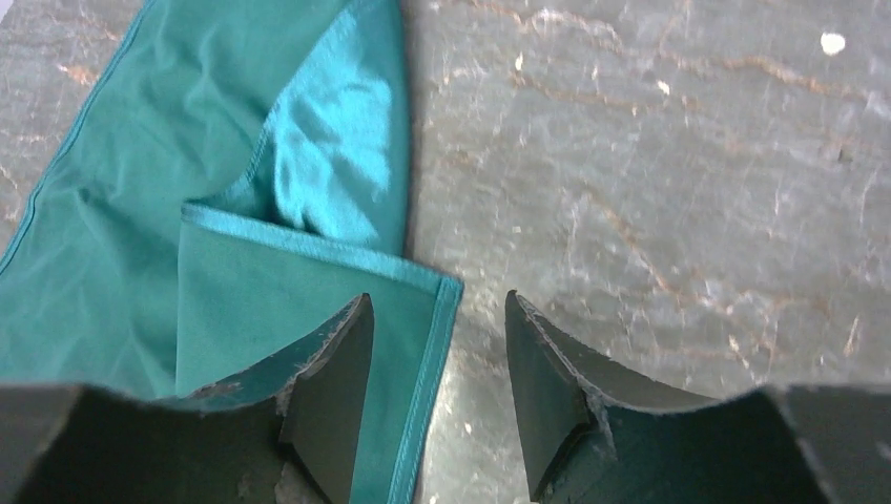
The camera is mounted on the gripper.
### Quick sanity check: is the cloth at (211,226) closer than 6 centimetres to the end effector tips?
no

